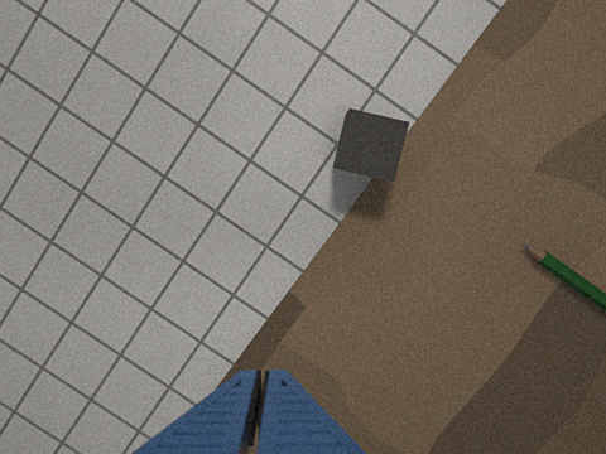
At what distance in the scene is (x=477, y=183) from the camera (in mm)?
243

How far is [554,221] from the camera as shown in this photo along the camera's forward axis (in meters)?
0.245

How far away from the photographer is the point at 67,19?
0.238m

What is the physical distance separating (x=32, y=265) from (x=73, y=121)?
0.272 ft

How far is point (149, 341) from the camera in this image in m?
0.260

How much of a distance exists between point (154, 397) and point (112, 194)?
11.7 cm

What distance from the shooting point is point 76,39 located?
23.9 cm

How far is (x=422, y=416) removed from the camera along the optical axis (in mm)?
260

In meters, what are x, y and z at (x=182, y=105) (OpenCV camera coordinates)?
(-0.063, -0.063, 0.243)

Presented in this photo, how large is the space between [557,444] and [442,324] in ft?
0.307

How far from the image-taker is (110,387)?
0.868 feet

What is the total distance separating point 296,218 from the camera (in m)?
0.249

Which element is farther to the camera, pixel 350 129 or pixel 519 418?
pixel 519 418

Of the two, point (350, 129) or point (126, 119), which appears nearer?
point (350, 129)

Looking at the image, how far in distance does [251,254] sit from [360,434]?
118 millimetres

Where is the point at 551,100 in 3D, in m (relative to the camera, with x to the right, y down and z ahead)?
(0.123, -0.063, 0.237)

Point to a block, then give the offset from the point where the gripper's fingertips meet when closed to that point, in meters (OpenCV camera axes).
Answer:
(370, 144), offset (0.041, -0.077, 0.093)
